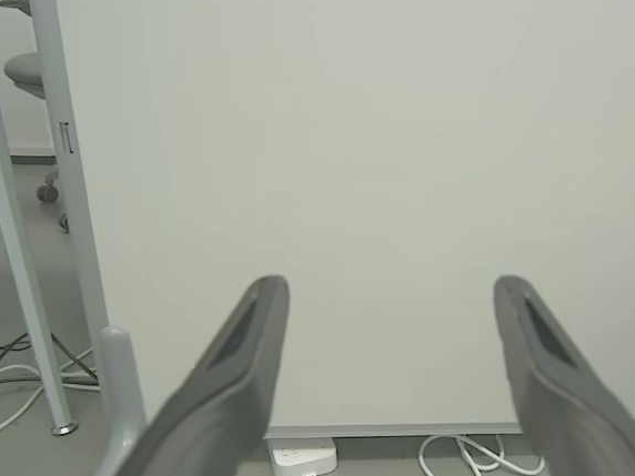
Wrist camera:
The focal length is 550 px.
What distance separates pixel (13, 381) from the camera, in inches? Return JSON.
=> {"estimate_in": 42.8}
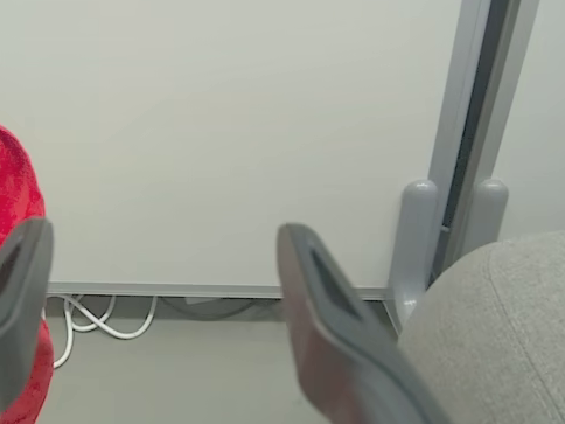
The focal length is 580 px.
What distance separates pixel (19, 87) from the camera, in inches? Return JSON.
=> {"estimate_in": 24.2}
